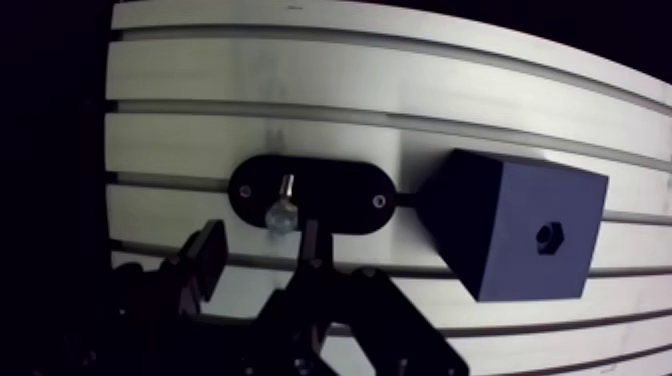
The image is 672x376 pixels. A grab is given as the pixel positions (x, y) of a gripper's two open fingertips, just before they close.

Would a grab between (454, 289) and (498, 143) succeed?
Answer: Yes

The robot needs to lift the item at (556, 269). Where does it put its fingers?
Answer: [[460, 290], [500, 144]]

